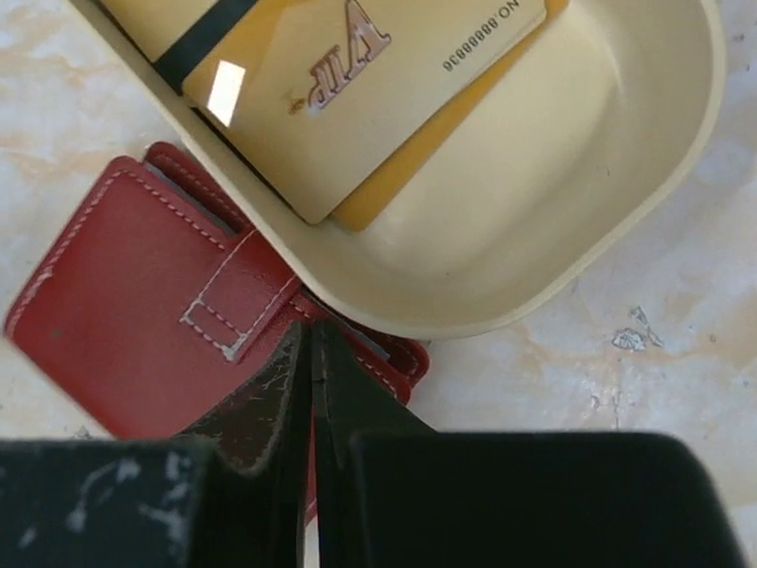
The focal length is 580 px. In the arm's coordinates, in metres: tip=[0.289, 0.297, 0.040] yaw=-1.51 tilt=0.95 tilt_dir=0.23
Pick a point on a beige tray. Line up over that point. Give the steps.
Beige tray: at (578, 145)
Where the gripper would land: (334, 324)
Error right in the image ≈ 0.068 m
Error up in the image ≈ 0.050 m
Image right, in the arm's axes = (cos(yaw), sin(yaw)) = (cos(-1.51), sin(-1.51)) = (0.061, -0.998)
Image up, in the arm's axes = (-sin(yaw), cos(yaw)) = (0.998, 0.061)
Move = error right × image right + error up × image up = 0.068 × (0.061, -0.998) + 0.050 × (0.998, 0.061) = (0.054, -0.065) m
Goal = tip + move = (0.289, 0.297) + (0.054, -0.065) = (0.343, 0.232) m
Length of the move = √(0.054² + (-0.065)²) = 0.085 m
Lined up already (within 0.02 m)? 0.085 ≥ 0.02, so no
